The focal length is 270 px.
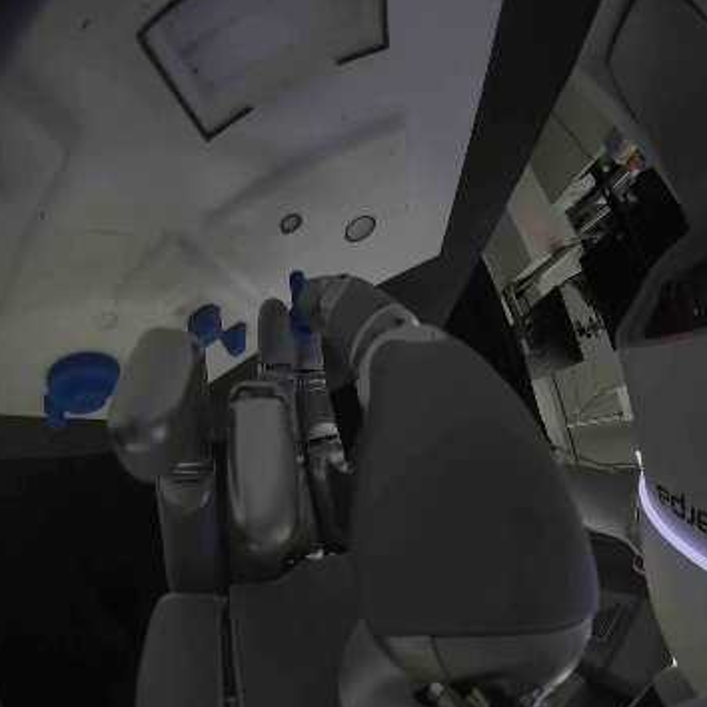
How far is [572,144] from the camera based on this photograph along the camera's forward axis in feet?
2.086

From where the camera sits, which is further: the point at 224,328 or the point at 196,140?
the point at 224,328

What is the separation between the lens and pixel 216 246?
140 millimetres

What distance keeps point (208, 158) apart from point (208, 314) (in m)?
0.092

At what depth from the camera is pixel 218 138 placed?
3.69 inches

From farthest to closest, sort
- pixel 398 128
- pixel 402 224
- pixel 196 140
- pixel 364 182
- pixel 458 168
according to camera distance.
pixel 402 224, pixel 458 168, pixel 364 182, pixel 398 128, pixel 196 140

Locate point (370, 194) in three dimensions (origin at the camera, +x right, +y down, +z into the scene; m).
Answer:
(0.010, -0.078, 0.155)

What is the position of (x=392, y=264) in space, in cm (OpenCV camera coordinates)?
(3.7, -6.9, 25.5)

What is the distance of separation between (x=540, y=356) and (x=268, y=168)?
1750 millimetres

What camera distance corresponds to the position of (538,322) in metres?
1.398

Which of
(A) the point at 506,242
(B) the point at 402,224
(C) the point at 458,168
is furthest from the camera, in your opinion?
(A) the point at 506,242

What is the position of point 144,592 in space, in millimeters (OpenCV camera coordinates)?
(-531, 450, 439)

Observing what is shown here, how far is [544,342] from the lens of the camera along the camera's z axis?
137.3 cm

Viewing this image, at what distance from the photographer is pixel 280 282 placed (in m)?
0.196

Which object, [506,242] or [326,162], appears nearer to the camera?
[326,162]

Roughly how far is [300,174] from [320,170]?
0.010 m

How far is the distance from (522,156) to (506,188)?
0.122 feet

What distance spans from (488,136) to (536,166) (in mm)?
1006

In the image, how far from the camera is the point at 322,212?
15.3 centimetres

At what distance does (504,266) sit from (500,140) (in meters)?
1.413

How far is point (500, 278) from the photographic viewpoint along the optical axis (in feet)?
4.575

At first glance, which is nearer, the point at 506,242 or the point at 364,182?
the point at 364,182

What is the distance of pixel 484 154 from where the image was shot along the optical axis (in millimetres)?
167
